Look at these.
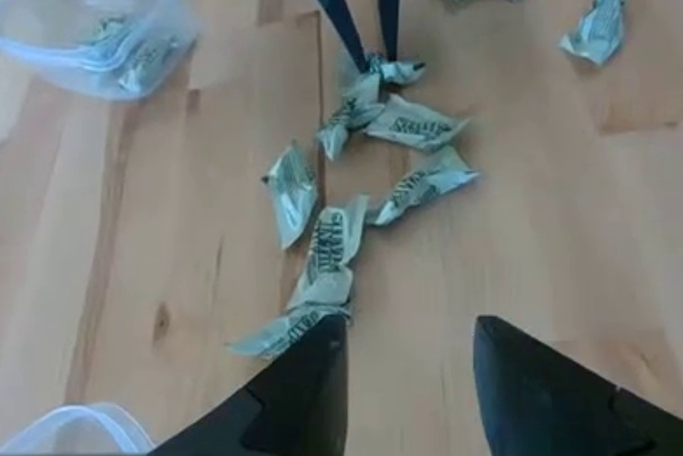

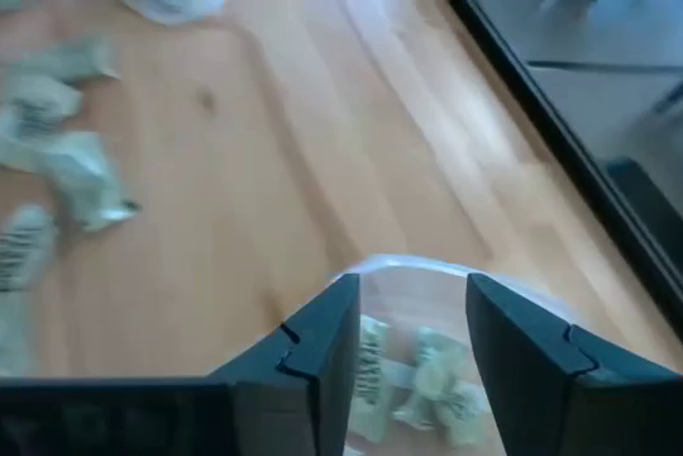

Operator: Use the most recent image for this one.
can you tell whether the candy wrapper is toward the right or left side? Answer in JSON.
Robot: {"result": "left"}
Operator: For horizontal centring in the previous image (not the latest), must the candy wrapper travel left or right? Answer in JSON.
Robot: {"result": "left"}
